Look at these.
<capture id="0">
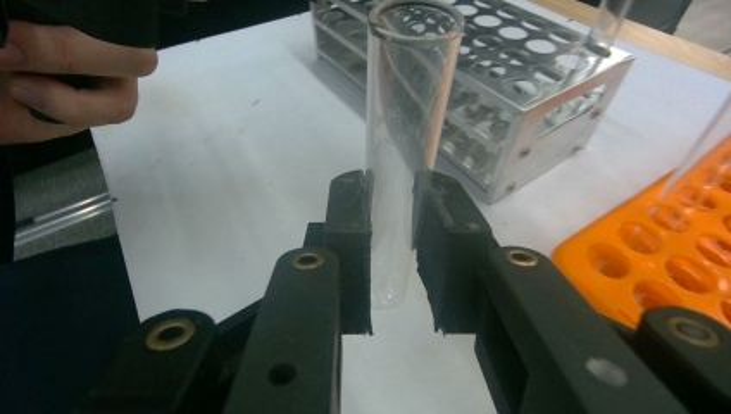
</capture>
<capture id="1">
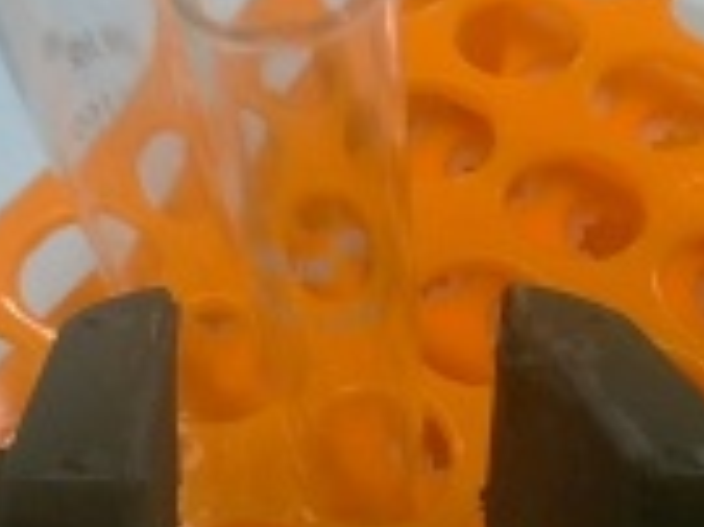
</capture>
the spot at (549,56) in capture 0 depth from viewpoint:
9.0 inches
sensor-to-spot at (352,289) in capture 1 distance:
3.9 inches
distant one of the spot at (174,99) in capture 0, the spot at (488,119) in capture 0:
the spot at (174,99) in capture 0
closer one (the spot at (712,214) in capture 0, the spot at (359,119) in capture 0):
the spot at (712,214) in capture 0
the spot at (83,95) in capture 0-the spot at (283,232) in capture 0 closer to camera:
the spot at (83,95) in capture 0
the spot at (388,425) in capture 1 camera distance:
4.1 inches
